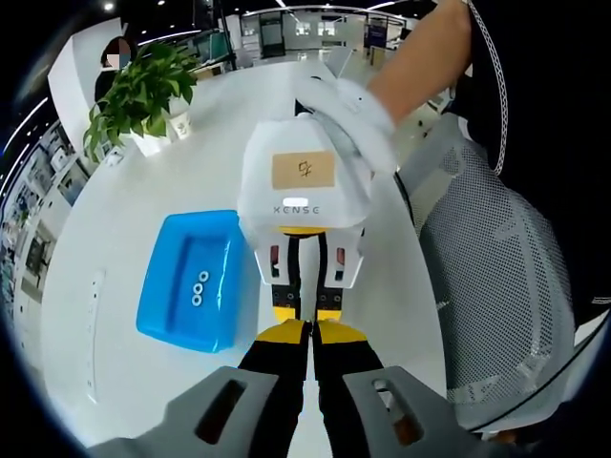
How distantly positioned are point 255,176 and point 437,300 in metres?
0.292

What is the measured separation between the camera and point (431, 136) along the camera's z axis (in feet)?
0.845

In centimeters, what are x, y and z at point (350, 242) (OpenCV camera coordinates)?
(3.2, 0.9, 15.1)

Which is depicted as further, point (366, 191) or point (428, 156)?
point (428, 156)

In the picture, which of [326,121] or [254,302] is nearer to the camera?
[326,121]

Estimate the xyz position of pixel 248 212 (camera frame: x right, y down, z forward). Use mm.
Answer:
(-27, -8, 86)

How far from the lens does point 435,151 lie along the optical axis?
262 mm

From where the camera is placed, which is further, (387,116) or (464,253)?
(464,253)

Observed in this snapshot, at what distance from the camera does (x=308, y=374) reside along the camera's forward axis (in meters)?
0.176

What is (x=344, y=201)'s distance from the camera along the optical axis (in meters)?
0.083

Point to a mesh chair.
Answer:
[497, 286]

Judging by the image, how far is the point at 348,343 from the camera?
78 mm

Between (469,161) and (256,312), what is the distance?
352mm

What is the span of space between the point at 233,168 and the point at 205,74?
2865 millimetres

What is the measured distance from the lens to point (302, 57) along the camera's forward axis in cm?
325.6

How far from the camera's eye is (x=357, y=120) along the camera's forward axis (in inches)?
2.93

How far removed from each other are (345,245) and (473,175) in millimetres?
228

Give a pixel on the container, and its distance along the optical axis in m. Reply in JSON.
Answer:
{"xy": [163, 304], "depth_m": 0.205}

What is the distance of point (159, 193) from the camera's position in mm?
347
